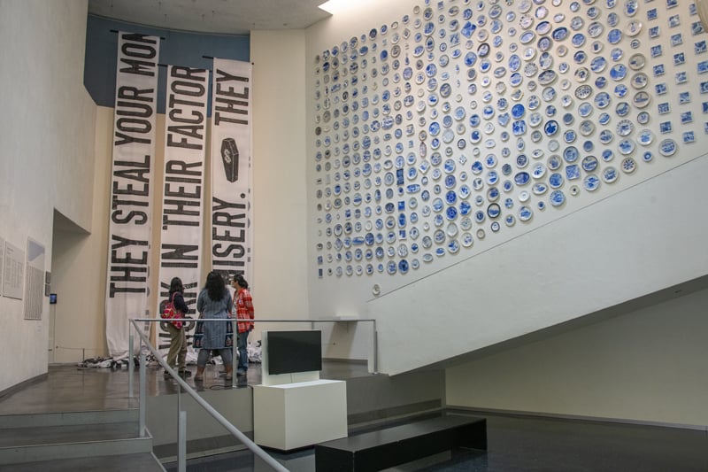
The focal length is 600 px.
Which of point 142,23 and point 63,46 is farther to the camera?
point 142,23

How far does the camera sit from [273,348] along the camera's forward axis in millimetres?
6977

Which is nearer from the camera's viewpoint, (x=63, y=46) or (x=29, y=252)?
(x=29, y=252)

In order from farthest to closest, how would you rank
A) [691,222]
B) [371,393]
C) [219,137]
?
1. [219,137]
2. [371,393]
3. [691,222]

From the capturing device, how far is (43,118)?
817cm

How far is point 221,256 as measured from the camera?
38.0 ft

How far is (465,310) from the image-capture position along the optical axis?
7426 mm

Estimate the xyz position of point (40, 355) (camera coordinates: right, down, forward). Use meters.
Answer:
(-4.25, 1.62, 8.07)

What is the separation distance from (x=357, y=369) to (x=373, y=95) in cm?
498

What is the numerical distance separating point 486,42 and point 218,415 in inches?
304

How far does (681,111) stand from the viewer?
7.23 meters

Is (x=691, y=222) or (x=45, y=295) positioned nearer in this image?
(x=691, y=222)

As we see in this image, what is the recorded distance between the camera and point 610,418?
7973 mm

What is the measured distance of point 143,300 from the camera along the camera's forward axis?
439 inches

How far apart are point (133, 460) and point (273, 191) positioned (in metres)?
8.08

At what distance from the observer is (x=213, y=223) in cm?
1159

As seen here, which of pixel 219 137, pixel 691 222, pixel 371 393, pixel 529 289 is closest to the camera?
pixel 691 222

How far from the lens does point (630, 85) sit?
7703mm

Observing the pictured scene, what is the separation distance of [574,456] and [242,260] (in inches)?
292

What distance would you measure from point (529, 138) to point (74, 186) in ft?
24.3

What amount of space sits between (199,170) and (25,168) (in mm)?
4552

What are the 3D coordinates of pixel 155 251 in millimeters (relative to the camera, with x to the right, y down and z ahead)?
(-3907, 313, 11711)

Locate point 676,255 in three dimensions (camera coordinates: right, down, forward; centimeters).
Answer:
(315, 19, 581)
